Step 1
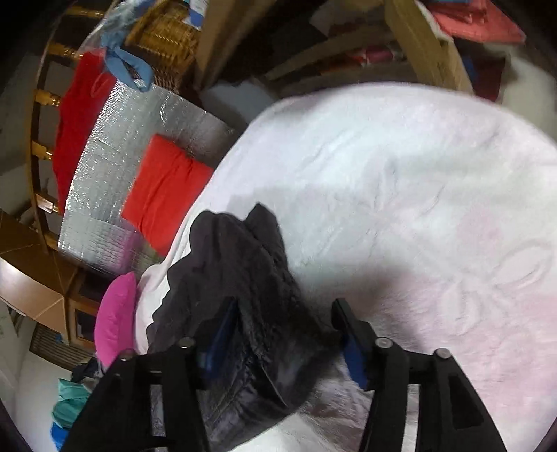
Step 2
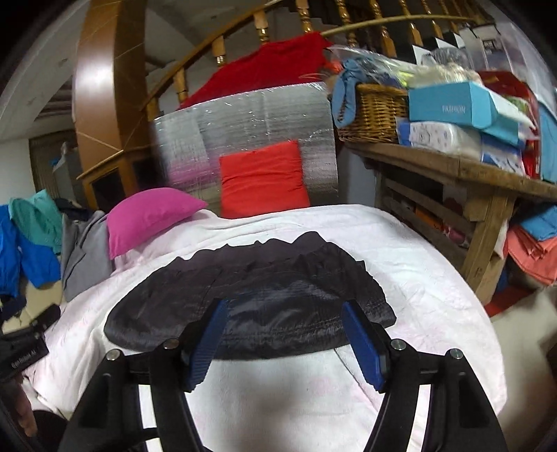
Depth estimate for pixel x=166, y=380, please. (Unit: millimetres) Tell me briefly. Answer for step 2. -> The photo places pixel x=166, y=380 at a depth of 53 mm.
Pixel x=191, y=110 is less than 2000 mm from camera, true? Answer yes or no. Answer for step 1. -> yes
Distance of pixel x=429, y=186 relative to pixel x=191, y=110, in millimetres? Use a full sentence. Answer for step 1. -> A string stretched from pixel x=191, y=110 to pixel x=429, y=186 would measure 915 mm.
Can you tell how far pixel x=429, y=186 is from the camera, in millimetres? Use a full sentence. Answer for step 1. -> From where the picture was taken, pixel x=429, y=186 is about 129 mm away.
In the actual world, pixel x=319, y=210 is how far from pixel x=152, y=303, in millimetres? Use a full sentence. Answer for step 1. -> The real-world distance between pixel x=319, y=210 and pixel x=152, y=303 is approximately 627 mm.
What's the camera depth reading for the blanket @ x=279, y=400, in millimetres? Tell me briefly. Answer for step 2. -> The blanket @ x=279, y=400 sits 233 mm from the camera.
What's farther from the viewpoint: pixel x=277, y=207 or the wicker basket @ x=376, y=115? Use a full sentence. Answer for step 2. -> Ranking pixel x=277, y=207 and the wicker basket @ x=376, y=115 by depth, the farther comes out as pixel x=277, y=207.
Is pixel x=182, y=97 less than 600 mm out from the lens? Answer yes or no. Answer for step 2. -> no
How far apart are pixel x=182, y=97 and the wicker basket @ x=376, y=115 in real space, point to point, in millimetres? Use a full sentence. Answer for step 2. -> The Euclidean distance from pixel x=182, y=97 to the wicker basket @ x=376, y=115 measures 1035 mm.
